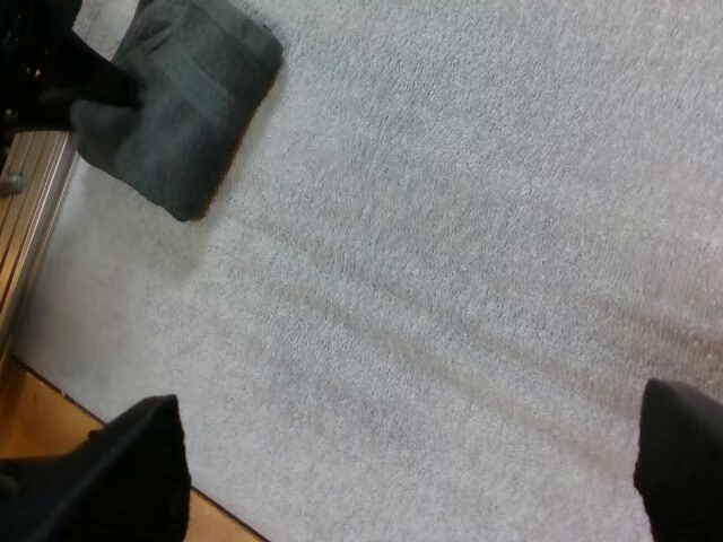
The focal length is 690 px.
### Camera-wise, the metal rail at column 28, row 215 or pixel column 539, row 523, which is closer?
pixel column 539, row 523

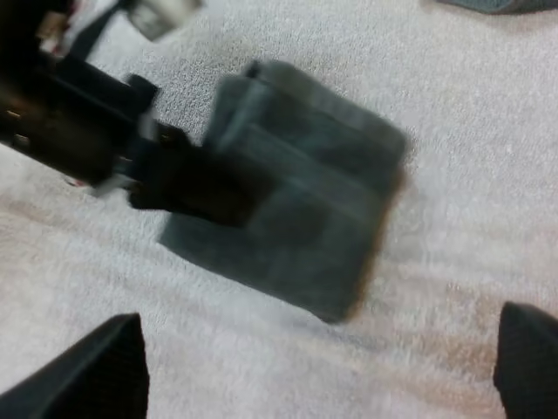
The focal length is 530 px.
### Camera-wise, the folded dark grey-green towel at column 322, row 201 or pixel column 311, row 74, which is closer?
the folded dark grey-green towel at column 322, row 201

